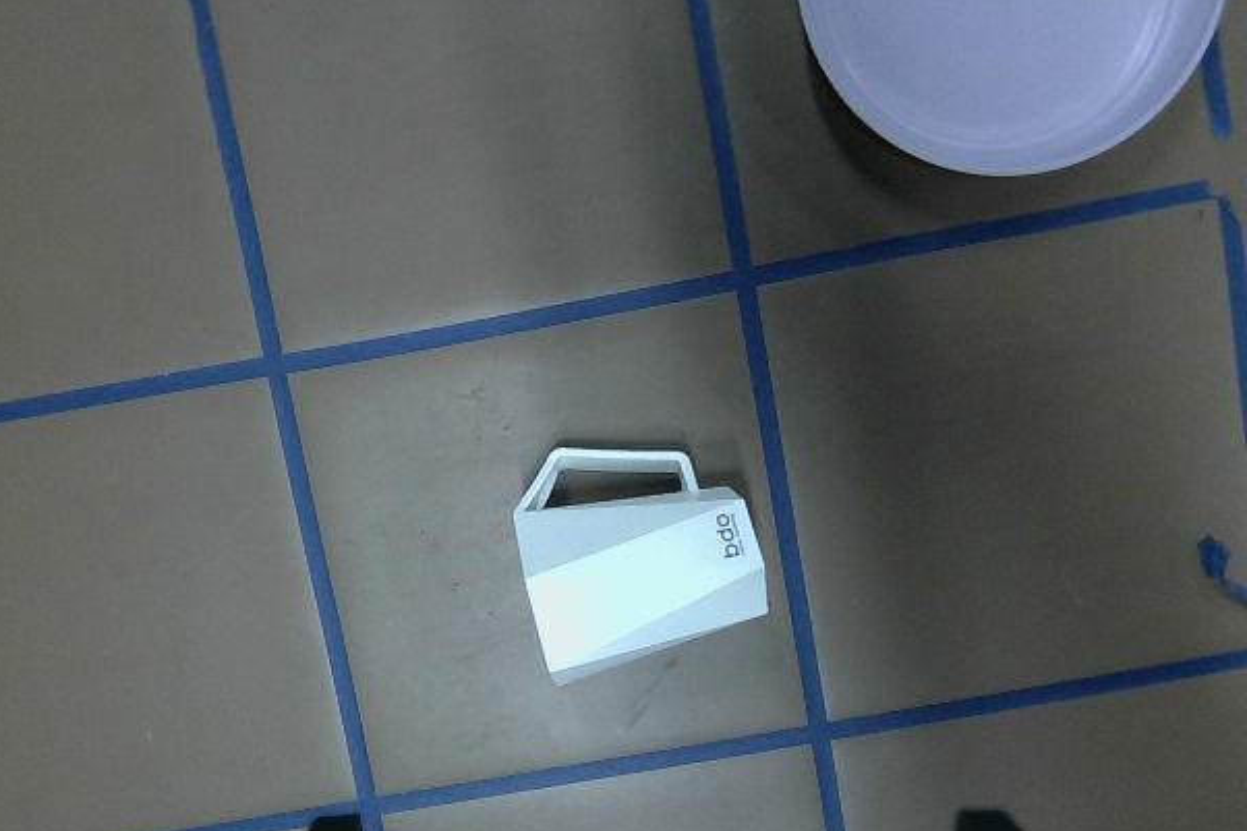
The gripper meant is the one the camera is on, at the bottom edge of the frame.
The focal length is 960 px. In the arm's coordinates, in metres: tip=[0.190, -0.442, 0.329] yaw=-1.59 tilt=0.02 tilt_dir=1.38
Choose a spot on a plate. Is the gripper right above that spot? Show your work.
Plate: at (995, 77)
Spot straight below the gripper: (627, 548)
Gap right in the image ≈ 0.180 m
Gap up in the image ≈ 0.219 m
Image right, in the arm's axes = (cos(yaw), sin(yaw)) = (cos(-1.59), sin(-1.59)) = (-0.019, -1.000)
Image up, in the arm's axes = (-sin(yaw), cos(yaw)) = (1.000, -0.019)
Move = gap right · image right + gap up · image up = 0.180 · (-0.019, -1.000) + 0.219 · (1.000, -0.019) = (0.216, -0.184) m
Target = tip + move = (0.190, -0.442) + (0.216, -0.184) = (0.406, -0.626) m
Length of the move = √(0.216² + (-0.184)²) = 0.284 m
Lined up (within 0.02 m)? 0.284 ≥ 0.02, so no
